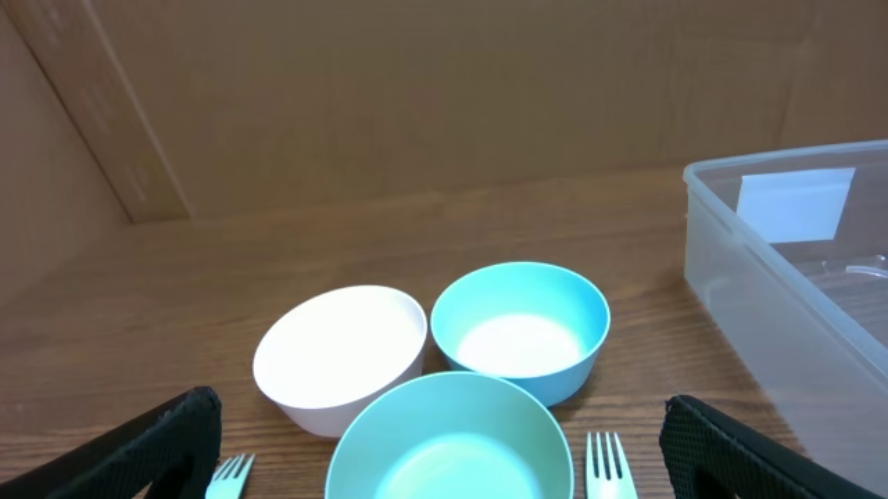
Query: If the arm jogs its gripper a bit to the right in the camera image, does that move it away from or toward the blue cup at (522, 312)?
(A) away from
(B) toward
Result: (B)
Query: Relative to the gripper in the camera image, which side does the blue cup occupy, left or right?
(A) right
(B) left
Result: (A)
